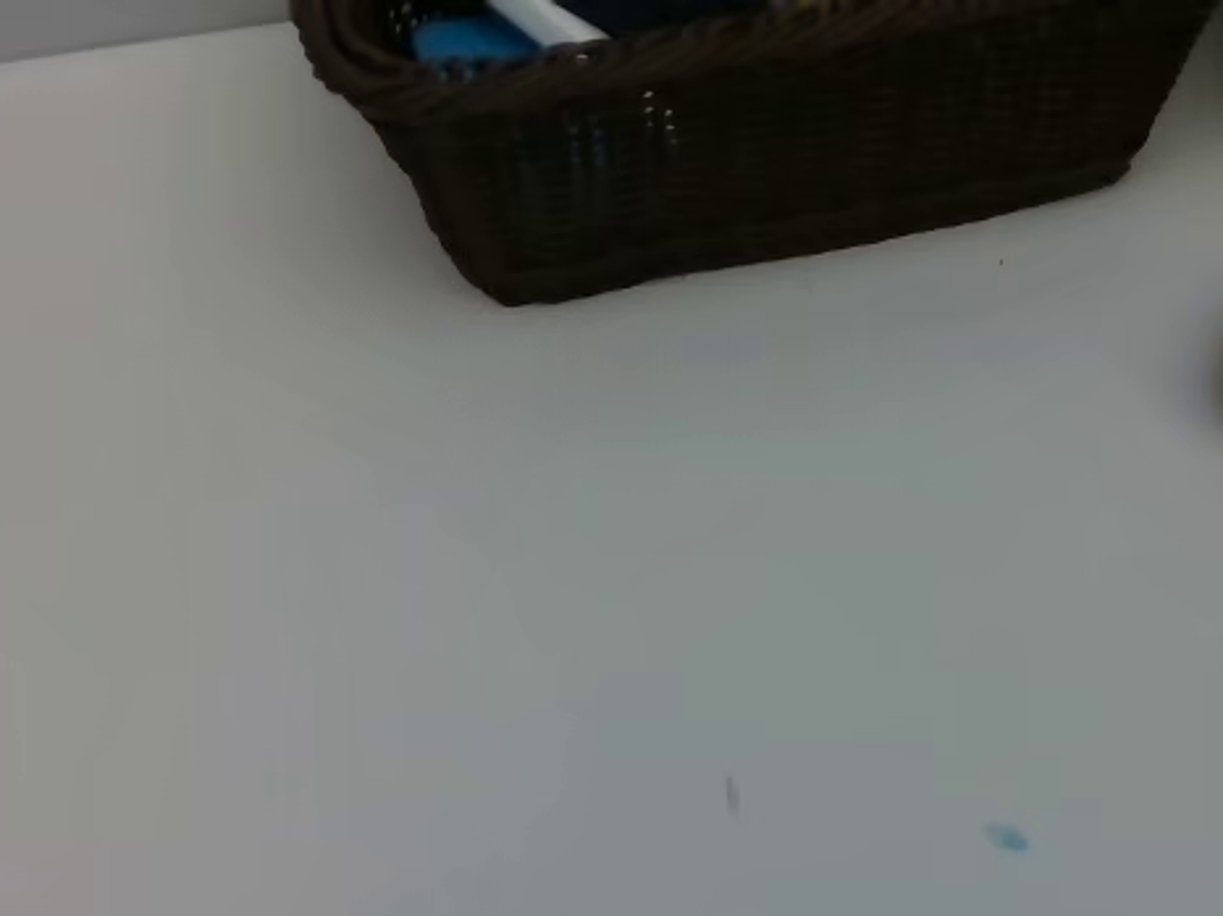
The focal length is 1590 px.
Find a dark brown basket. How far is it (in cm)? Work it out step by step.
Pixel: (723, 143)
Opposite edges: (389, 152), (1135, 152)
Apparent span = 1135 − 389 = 746 px
Real span ≈ 24.5 cm
Depth = focal length × real span / apparent span = 1590 × 24.5 / 746 = 52.2 cm
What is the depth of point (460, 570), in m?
0.456
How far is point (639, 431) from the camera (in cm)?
49.2
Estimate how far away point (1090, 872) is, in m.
0.402
